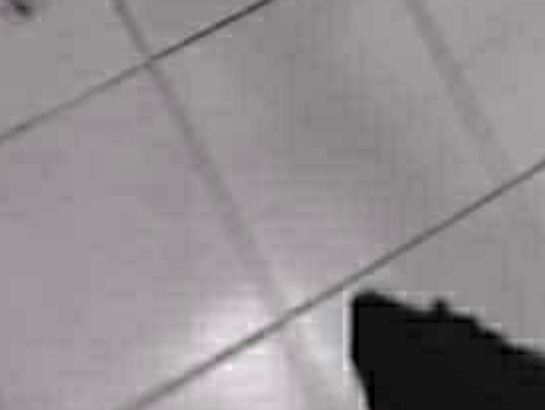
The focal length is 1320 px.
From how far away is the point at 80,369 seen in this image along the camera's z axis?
111.8 cm

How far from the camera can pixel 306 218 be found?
1205 mm

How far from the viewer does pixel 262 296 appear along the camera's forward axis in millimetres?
1181

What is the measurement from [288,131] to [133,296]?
21.0 cm

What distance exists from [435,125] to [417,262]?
5.12 inches

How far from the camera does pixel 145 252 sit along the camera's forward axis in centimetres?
114.9

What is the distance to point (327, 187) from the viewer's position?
3.988 ft

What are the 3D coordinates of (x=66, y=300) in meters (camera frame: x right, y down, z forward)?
(-0.177, 0.082, 1.120)

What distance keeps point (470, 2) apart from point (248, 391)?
1.414 feet

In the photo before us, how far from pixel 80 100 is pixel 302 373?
0.316m

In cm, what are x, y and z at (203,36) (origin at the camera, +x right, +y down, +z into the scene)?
(-6.3, -15.2, 119.3)

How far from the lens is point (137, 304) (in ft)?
3.747

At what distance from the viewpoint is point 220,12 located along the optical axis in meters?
1.195

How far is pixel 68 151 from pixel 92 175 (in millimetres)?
29

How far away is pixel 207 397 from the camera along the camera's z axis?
1.155 meters

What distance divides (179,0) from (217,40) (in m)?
0.049

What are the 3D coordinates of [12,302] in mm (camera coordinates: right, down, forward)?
(-221, 82, 1104)

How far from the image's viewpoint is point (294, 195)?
120.3 cm
